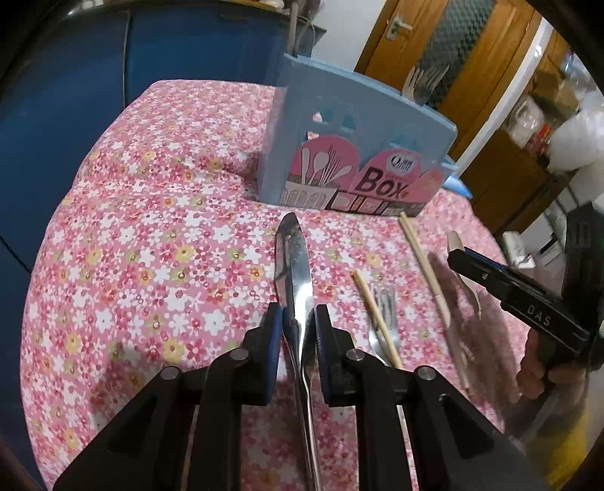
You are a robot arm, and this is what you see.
1. Please tell me the depth of the spot at pixel x=271, y=317 as seen from the camera. No need to be exact. Say it as you would aloud.
Four inches
2. Please tell me the depth of the spot at pixel x=466, y=223 as seen from the camera. No need to be exact. Say it as you would aloud.
Twelve inches
3. Please tell me the depth of the spot at pixel x=476, y=151 as seen from the camera. No need to be exact. Say it as you would aloud.
Forty-one inches
4. Please tell me the depth of the spot at pixel x=469, y=365 as seen from the camera. No need to be exact. Say it as you would aloud.
Six inches
5. Please tell me the depth of the spot at pixel x=238, y=306 as seen from the camera. No need to be exact. Say it as you would aloud.
Five inches
6. Please tell me the depth of the spot at pixel x=456, y=304 as seen from the camera. No need to be exact. Say it as you would aloud.
Seven inches
7. Is the spot at pixel x=339, y=225 out past 10 inches from the camera?
No
